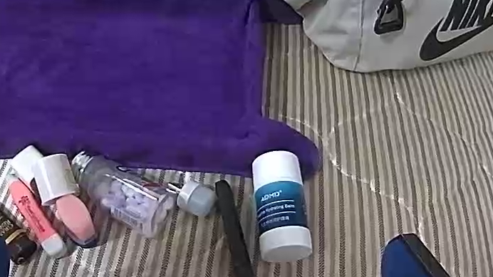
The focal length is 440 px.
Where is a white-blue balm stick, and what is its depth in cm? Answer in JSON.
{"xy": [279, 205], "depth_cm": 29.1}
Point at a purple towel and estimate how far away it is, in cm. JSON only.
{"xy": [102, 66], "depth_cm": 43.2}
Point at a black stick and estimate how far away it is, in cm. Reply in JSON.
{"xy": [233, 230], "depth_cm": 29.9}
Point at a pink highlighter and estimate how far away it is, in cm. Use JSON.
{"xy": [35, 213], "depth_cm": 31.5}
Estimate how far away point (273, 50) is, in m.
0.45
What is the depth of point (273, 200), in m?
0.29
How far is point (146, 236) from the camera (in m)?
0.31
